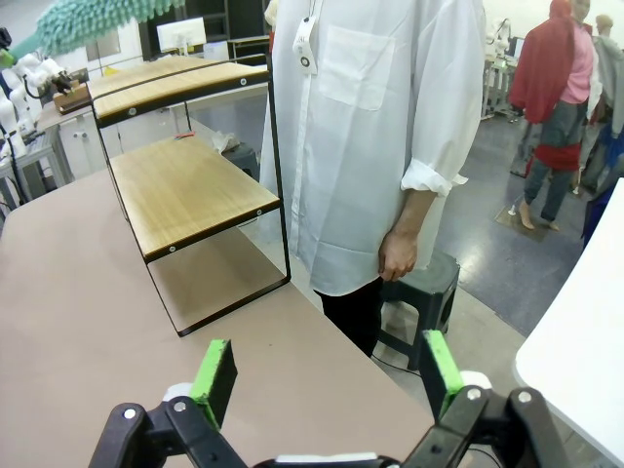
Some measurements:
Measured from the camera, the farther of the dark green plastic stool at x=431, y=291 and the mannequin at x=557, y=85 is the mannequin.
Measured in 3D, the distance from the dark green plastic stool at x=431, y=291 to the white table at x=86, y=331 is 101.8 cm.
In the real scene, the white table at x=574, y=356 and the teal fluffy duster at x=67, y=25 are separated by 93.5 cm, point to point.
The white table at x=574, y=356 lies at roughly 42.7 cm from the camera.
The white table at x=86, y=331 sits 50.1 cm from the camera.
